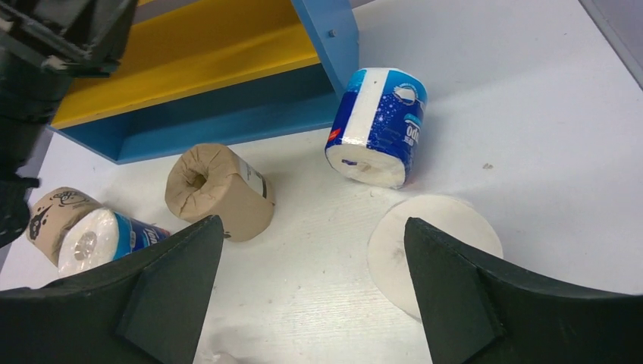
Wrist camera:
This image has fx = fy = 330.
Prompt: Tap the tan-wrapped roll at pixel (215, 186) on its right side, camera view. Does the tan-wrapped roll at pixel (215, 186) end up closer or farther, relative to the white roll at pixel (450, 214)?
Options: closer | farther
Response: farther

Prompt: Which side edge, right or left, could the tan-wrapped roll at pixel (215, 186) reach with the shorter sideways trip?
Options: right | left
Response: left

Prompt: Of left or right, which half of the picture lacks the white roll at pixel (450, 214)?
Options: right | left
Response: left

